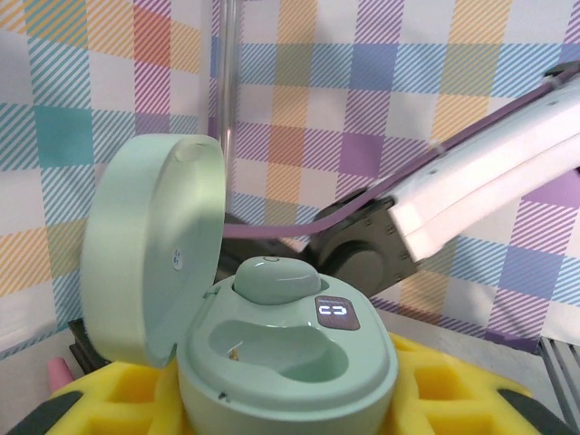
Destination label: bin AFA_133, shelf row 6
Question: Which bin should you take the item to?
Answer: You should take it to bin AFA_133.

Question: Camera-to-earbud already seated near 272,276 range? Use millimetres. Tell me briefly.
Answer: About 83 millimetres.

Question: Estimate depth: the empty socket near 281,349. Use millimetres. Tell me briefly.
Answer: Roughly 70 millimetres.

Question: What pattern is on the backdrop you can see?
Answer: It has a multicoloured plaid pattern filled with diagonal stripes.

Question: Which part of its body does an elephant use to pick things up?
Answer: An elephant picks things up with its trunk.

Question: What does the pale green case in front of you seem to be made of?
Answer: Smooth matte plastic

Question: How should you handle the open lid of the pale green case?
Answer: Move it gently and don't force it back, so that its hinge isn't strained.

